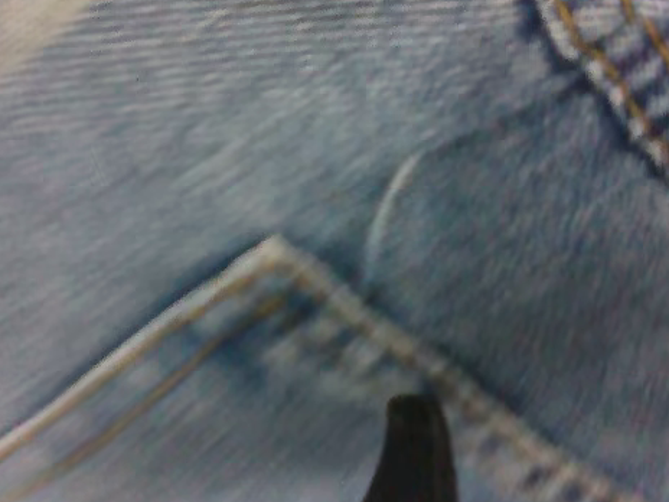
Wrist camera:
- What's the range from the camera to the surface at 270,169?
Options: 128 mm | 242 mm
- 128 mm
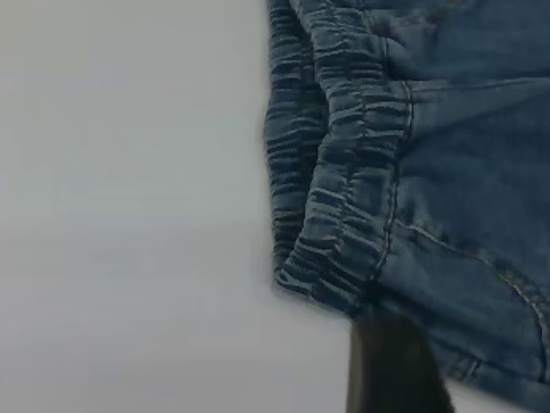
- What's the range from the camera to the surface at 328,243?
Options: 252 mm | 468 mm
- 468 mm
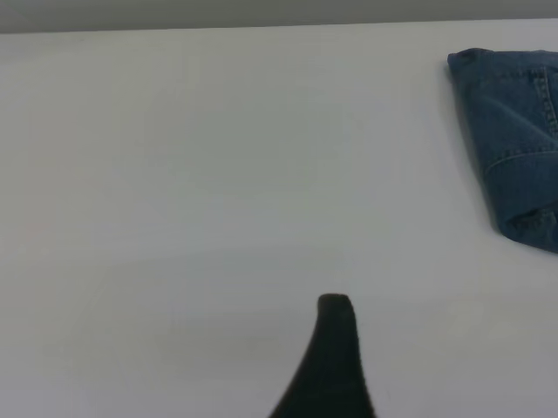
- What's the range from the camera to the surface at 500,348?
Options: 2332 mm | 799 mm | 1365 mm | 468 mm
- 468 mm
